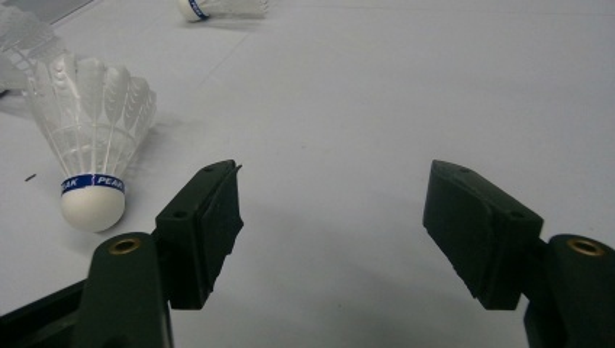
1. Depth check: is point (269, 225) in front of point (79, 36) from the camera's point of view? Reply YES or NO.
YES
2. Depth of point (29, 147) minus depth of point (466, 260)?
130 mm
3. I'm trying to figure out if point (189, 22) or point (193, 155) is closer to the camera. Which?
point (193, 155)
